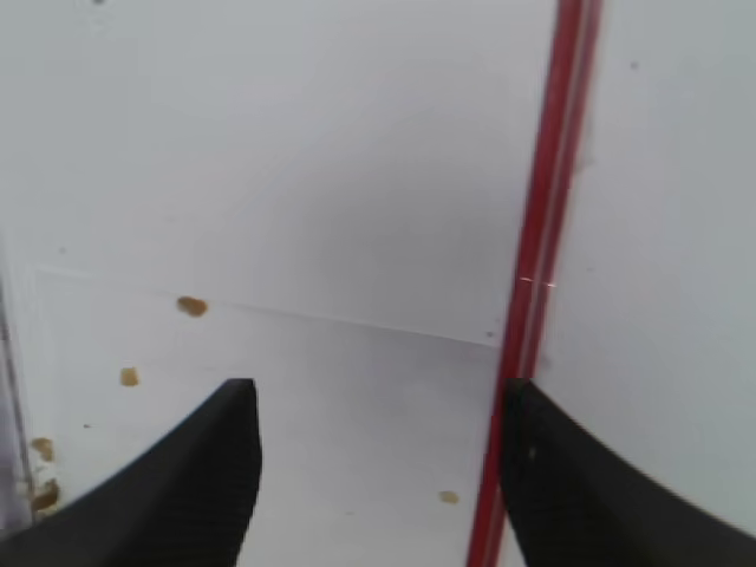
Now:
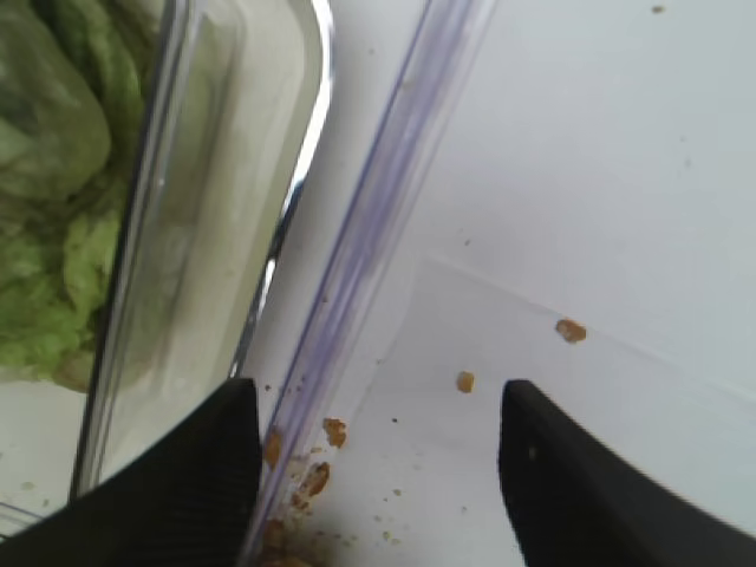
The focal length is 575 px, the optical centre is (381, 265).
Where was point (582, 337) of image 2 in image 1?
[204, 309]
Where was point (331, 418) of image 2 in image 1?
[36, 438]
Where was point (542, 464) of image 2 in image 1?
on the gripper
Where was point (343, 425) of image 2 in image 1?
[47, 441]
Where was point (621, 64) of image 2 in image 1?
[102, 52]
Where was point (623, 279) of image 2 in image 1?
[210, 246]
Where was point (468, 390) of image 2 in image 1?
[134, 383]
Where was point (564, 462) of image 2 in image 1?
on the gripper
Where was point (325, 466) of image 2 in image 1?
[52, 480]
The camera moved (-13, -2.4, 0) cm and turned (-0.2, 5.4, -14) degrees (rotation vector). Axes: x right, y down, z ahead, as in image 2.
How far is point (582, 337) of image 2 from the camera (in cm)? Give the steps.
Same point in image 1: (204, 309)
Lens distortion: small
Without the rotation = (204, 309) rotated by (0.2, -5.4, 14) degrees = (138, 256)
Disparity in x = 138 - 582 = -444 px
Pixels from centre = 138 - 381 = -243 px
Depth = (focal length · move right - pixels from centre · move ahead) / disparity = (575 · (-13) - (-243) · 0) / (-444) = (-7475 - 0) / (-444) = -7475 / (-444) = 16.8 cm
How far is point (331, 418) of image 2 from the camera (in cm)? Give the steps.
Same point in image 1: (36, 438)
Lens distortion: small
Without the rotation = (36, 438) rotated by (0.2, -5.4, 14) degrees = (-76, 346)
Disparity in x = -76 - 331 = -407 px
Pixels from centre = -76 - 381 = -457 px
Depth = (focal length · move right - pixels from centre · move ahead) / disparity = (575 · (-13) - (-457) · 0) / (-407) = (-7475 - 0) / (-407) = -7475 / (-407) = 18.4 cm
